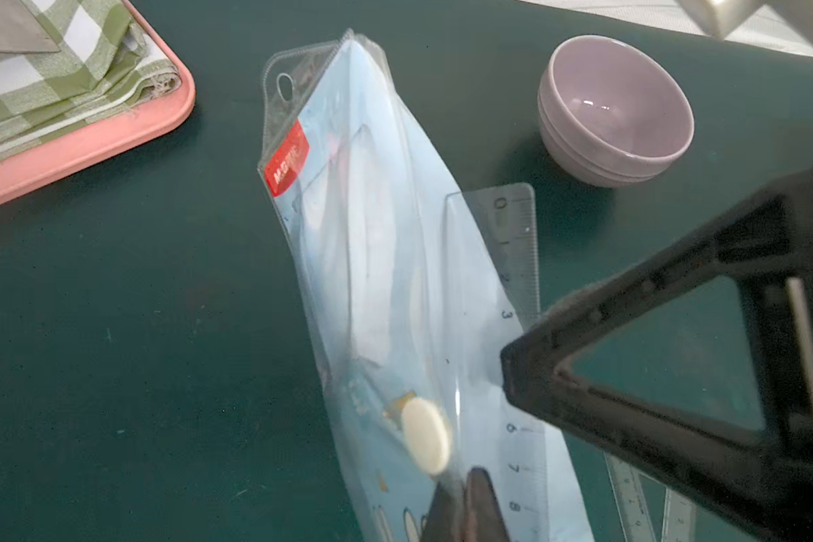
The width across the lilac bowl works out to 11 cm.
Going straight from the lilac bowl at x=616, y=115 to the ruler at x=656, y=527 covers 27 cm.
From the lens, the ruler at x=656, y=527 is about 25 cm away.
